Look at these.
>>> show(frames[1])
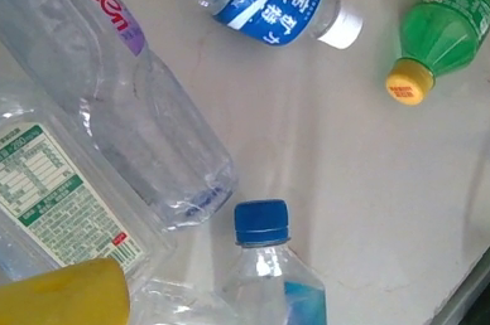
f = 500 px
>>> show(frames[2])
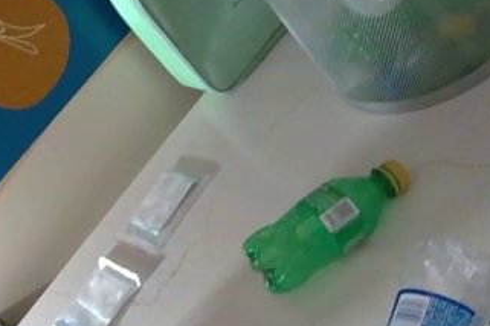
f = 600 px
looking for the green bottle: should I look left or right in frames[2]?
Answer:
Right.
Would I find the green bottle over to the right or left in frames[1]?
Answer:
Right.
